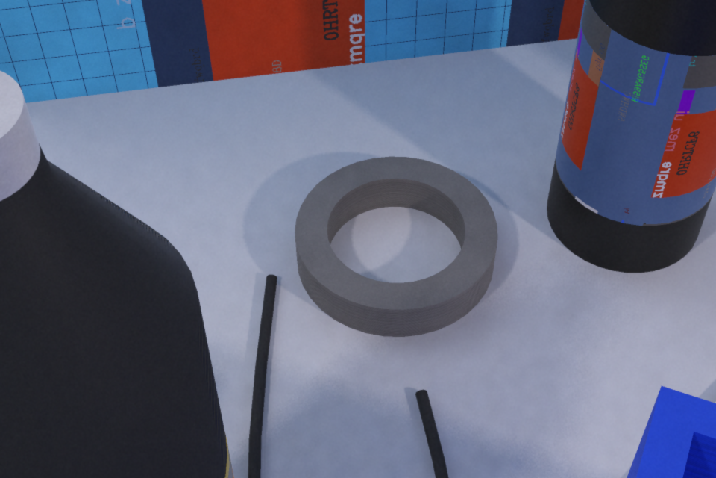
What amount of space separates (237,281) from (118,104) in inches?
6.68

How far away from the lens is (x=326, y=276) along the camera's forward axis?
1.873 ft

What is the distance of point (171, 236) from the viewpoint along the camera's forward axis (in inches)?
24.47

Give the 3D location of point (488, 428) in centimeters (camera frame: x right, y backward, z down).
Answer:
(6.5, -53.8, 9.4)

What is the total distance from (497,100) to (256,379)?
0.26 m

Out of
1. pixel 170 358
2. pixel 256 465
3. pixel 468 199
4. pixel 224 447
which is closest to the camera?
pixel 170 358

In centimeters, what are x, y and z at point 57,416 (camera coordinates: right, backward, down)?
(-7.3, -26.3, 4.3)

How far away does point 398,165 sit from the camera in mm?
624

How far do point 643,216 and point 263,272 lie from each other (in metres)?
0.21

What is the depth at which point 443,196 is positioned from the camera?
2.005ft

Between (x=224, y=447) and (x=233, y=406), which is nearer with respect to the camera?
(x=224, y=447)

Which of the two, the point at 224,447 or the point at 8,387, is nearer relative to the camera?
the point at 8,387

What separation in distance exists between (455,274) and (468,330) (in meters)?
0.03

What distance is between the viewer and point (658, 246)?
0.59 m

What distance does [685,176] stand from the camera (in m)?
0.55

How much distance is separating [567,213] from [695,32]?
0.488 feet

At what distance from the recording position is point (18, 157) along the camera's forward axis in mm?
236

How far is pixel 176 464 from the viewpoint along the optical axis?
0.992ft

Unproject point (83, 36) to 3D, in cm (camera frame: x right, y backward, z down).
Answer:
(-16.9, -66.6, -12.4)

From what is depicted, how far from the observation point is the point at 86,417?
266 millimetres

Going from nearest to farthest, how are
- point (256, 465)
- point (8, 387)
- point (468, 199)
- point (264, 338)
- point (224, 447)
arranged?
point (8, 387)
point (224, 447)
point (256, 465)
point (264, 338)
point (468, 199)

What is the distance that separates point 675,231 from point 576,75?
105 mm
